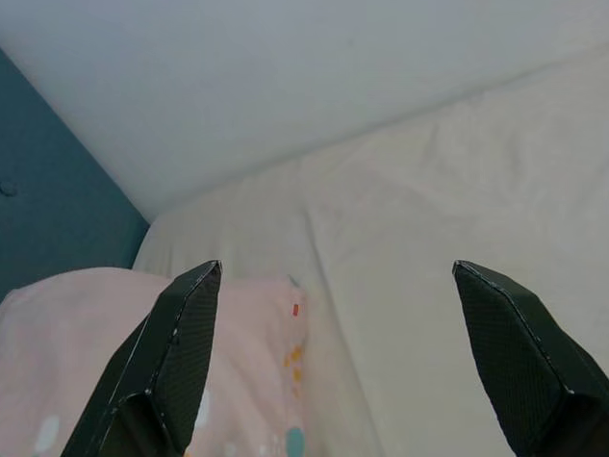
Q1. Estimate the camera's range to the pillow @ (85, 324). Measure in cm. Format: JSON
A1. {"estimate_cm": 38.2}

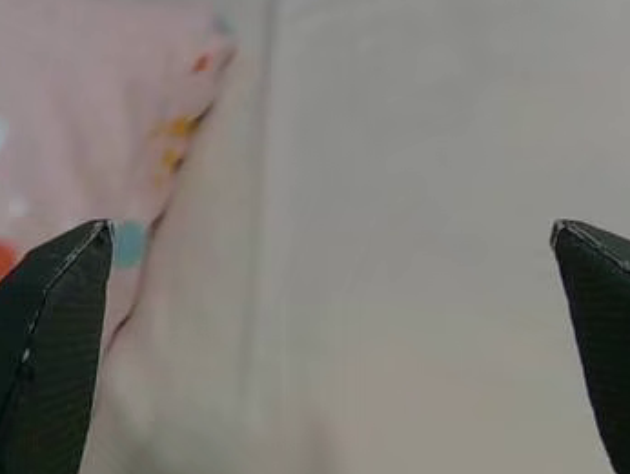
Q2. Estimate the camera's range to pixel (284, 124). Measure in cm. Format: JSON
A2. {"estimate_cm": 53.8}

